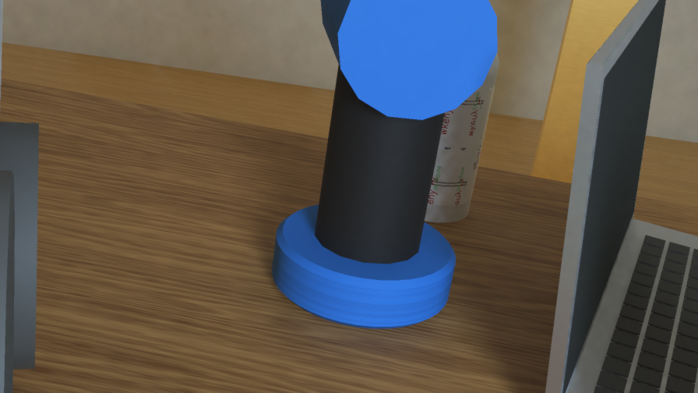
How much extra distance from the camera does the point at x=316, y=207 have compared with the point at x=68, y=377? 162 mm
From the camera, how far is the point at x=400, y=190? 617 mm
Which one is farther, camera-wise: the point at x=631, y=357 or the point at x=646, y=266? The point at x=646, y=266
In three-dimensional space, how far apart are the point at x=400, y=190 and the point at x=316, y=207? 101 mm
